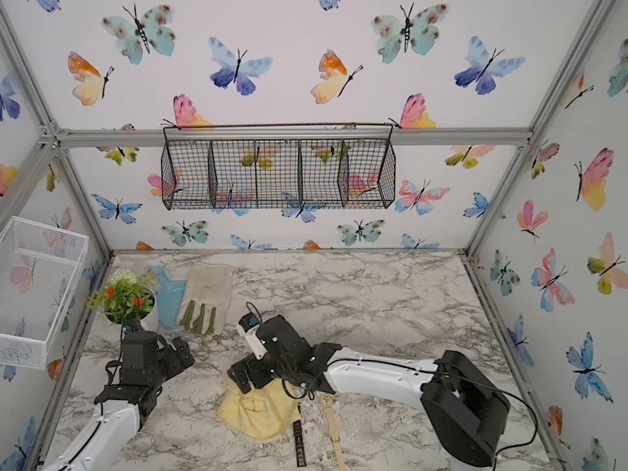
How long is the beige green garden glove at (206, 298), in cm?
24.4
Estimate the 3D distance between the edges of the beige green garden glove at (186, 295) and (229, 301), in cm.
12.4
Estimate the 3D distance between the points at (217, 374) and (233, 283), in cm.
29.7
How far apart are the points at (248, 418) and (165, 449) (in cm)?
19.4
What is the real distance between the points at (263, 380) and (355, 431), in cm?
26.2
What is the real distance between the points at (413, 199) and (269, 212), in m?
0.43
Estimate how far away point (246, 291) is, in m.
1.13
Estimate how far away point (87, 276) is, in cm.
118.1
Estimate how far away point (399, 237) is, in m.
1.24
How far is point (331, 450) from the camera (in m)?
0.85
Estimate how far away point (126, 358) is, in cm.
67.0
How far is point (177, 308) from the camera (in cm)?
107.7
